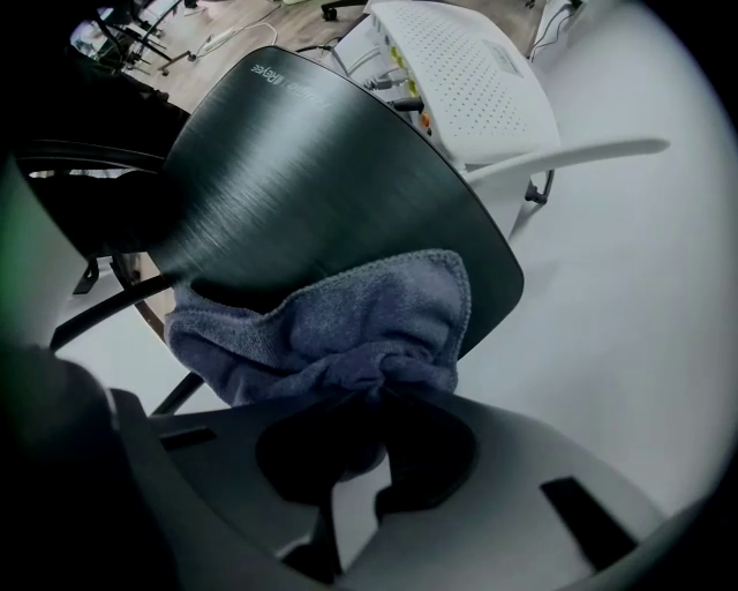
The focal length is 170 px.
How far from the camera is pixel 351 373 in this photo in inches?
3.74

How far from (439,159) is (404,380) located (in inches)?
4.72

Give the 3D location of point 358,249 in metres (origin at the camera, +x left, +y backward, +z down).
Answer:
(0.007, -0.088, -0.023)

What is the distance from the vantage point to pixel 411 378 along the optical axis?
95mm

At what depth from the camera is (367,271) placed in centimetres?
9.8

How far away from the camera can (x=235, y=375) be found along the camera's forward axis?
9.7cm

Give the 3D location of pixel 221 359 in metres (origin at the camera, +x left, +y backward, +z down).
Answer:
(0.105, -0.096, 0.046)

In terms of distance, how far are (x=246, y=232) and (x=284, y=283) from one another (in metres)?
0.04

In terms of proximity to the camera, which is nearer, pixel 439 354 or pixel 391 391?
pixel 391 391

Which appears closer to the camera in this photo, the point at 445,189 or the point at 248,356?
the point at 445,189

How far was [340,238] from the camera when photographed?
8.0cm

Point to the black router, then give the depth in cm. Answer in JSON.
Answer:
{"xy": [310, 173], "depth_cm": 7.1}

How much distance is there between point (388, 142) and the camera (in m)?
0.07

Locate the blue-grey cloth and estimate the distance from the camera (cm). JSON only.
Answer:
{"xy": [345, 319], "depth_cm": 10.1}

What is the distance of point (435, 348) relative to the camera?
0.334 ft

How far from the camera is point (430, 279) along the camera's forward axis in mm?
99

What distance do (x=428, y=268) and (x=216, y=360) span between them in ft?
0.52

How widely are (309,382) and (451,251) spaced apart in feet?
0.39
